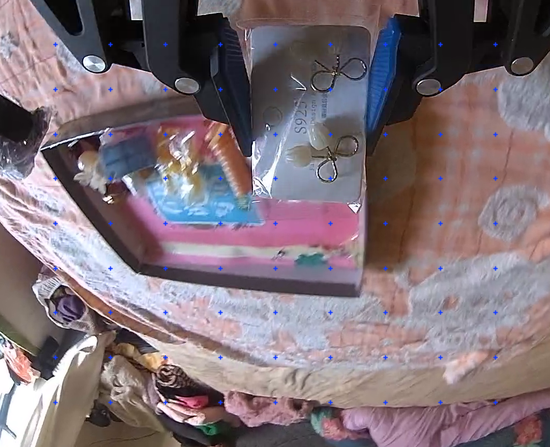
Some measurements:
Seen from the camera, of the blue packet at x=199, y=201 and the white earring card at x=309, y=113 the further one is the blue packet.
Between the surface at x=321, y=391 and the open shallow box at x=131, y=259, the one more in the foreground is the open shallow box at x=131, y=259.
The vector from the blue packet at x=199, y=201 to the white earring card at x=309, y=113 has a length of 20.5 cm.
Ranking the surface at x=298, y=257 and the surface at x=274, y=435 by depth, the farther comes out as the surface at x=274, y=435.
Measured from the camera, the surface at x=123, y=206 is 35.4 cm away.
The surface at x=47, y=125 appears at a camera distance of 27.1 cm.
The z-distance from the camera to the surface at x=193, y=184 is 27.1 cm.
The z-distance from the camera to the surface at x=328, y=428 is 123.1 cm.
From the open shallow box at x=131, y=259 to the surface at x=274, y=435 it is 177.6 cm.
